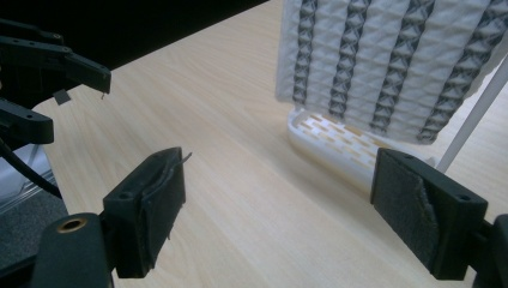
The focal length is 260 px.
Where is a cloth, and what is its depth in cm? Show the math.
Location: (385, 61)
Edges: (276, 72), (479, 72)
Size in the image = 479 - 276 = 203 px
Actual size ≈ 14.1 cm
Depth = focal length × actual size / size in the image = 260 × 14.1 / 203 = 18.1 cm
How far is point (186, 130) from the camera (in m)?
0.35
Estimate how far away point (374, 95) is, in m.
0.20
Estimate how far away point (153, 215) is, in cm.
7.0
